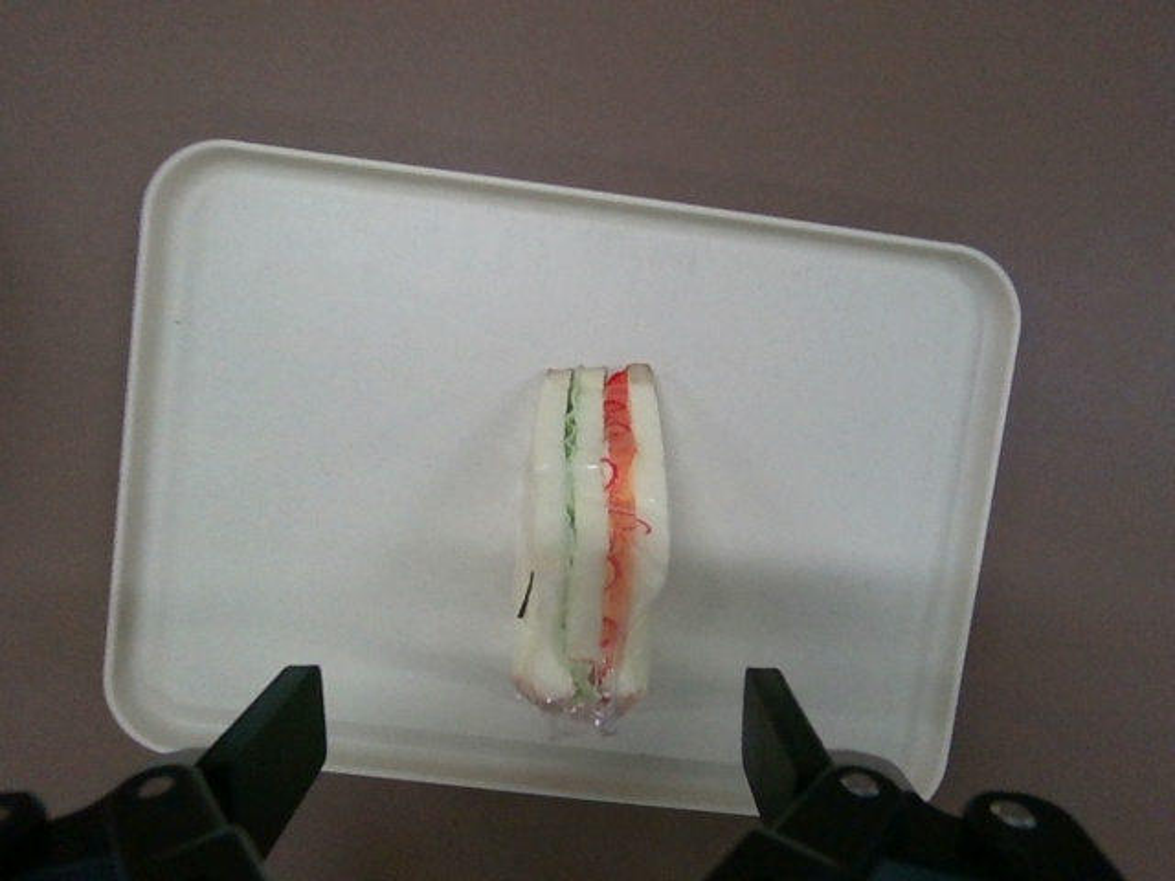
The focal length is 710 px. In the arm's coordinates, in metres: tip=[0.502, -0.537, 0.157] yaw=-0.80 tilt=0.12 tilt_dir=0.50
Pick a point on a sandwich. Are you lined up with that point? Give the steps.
Sandwich: at (592, 540)
Spot straight below the gripper: (549, 585)
Offset right in the image: about 0.015 m
Offset up in the image: about 0.016 m
Image right, in the arm's axes = (cos(yaw), sin(yaw)) = (cos(-0.80), sin(-0.80)) = (0.697, -0.717)
Image up, in the arm's axes = (-sin(yaw), cos(yaw)) = (0.717, 0.697)
Move = offset right * image right + offset up * image up = 0.015 * (0.697, -0.717) + 0.016 * (0.717, 0.697) = (0.022, 0.000) m
Target = tip + move = (0.502, -0.537) + (0.022, 0.000) = (0.524, -0.537) m
Distance to move = sqrt(0.022^2 + 0.000^2) = 0.022 m
Lined up (within 0.02 m)? 0.022 >= 0.02, so no
